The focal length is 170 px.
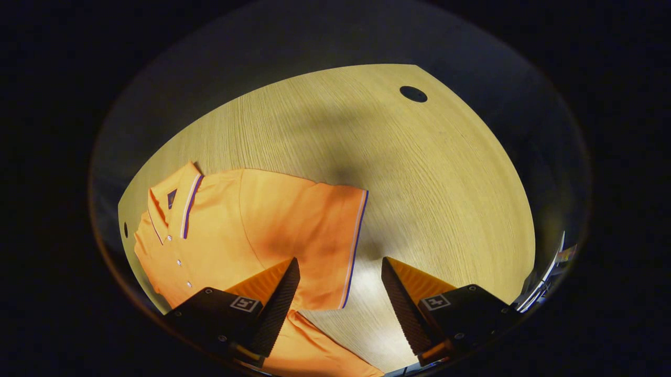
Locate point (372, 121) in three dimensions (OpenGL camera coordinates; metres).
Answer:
(0.053, 0.118, -0.219)

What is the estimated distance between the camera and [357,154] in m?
0.203

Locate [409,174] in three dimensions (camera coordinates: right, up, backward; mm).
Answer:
(90, 26, -195)

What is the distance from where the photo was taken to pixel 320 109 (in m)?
0.226

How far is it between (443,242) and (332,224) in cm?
14.0

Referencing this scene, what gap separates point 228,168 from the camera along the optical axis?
200 millimetres

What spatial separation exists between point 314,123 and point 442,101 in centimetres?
26.7

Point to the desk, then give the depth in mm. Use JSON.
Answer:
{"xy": [419, 173], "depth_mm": 196}

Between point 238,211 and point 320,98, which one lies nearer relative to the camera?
point 238,211

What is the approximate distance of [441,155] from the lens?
20.4 cm

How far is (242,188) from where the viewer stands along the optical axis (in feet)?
0.626

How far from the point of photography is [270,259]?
0.548 ft

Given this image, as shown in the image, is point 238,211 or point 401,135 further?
point 401,135

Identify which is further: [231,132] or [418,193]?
[231,132]

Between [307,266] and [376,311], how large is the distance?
0.105m

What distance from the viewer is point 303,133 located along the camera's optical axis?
0.213 meters

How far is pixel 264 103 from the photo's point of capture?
235mm

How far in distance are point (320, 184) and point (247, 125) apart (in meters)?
0.169
